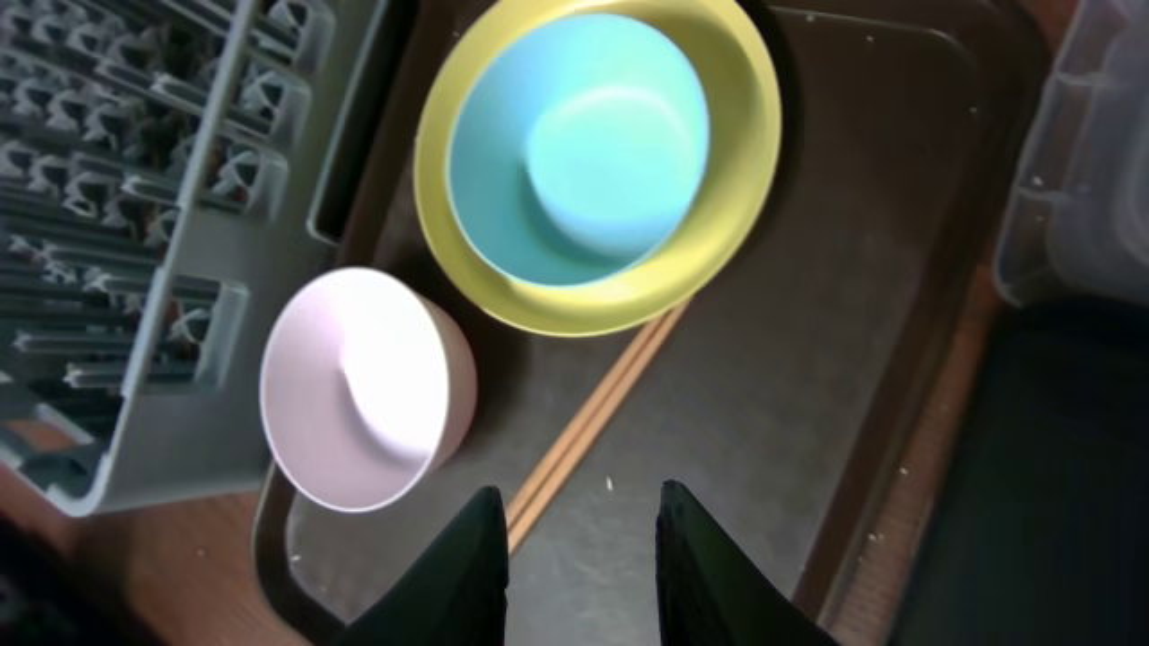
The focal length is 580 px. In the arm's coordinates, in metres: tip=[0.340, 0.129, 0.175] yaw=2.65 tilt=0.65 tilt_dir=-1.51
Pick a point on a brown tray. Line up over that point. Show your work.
Brown tray: at (767, 413)
Spot straight below the gripper: (719, 439)
Gap right in the image ≈ 0.021 m
Gap up in the image ≈ 0.012 m
Image right, in the arm's axes = (cos(yaw), sin(yaw)) = (cos(2.65), sin(2.65)) = (-0.882, 0.472)
Image up, in the arm's axes = (-sin(yaw), cos(yaw)) = (-0.472, -0.882)
Move = gap right × image right + gap up × image up = 0.021 × (-0.882, 0.472) + 0.012 × (-0.472, -0.882) = (-0.024, -0.001) m
Target = tip + move = (0.340, 0.129) + (-0.024, -0.001) = (0.316, 0.128) m
Distance to move = √((-0.024)² + (-0.001)²) = 0.024 m
Lined up already (within 0.02 m)? 0.024 ≥ 0.02, so no
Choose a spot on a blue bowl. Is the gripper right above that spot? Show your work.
Blue bowl: at (580, 142)
Spot straight below the gripper: (719, 439)
Gap right in the image ≈ -0.065 m
Gap up in the image ≈ 0.147 m
Image right, in the arm's axes = (cos(yaw), sin(yaw)) = (cos(2.65), sin(2.65)) = (-0.882, 0.472)
Image up, in the arm's axes = (-sin(yaw), cos(yaw)) = (-0.472, -0.882)
Move = gap right × image right + gap up × image up = -0.065 × (-0.882, 0.472) + 0.147 × (-0.472, -0.882) = (-0.012, -0.160) m
Target = tip + move = (0.340, 0.129) + (-0.012, -0.160) = (0.328, -0.031) m
Distance to move = √((-0.012)² + (-0.160)²) = 0.160 m
Lined up (within 0.02 m)? 0.160 ≥ 0.02, so no
